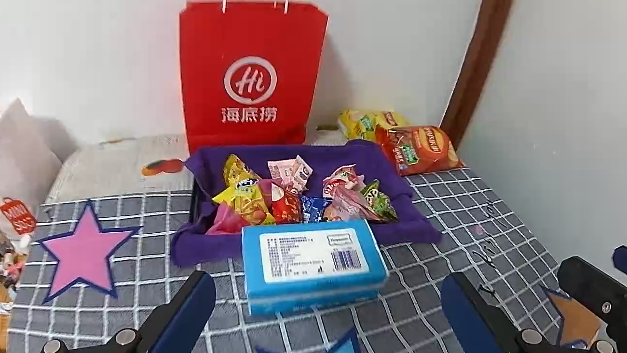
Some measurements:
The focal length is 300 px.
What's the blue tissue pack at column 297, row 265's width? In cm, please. around 9.9 centimeters
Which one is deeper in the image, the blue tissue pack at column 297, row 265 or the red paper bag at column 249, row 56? the red paper bag
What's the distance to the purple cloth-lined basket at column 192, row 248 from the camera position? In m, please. around 0.334 meters
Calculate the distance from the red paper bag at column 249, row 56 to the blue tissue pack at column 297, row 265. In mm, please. around 315 millimeters
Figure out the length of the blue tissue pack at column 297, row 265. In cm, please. around 15.5 centimeters
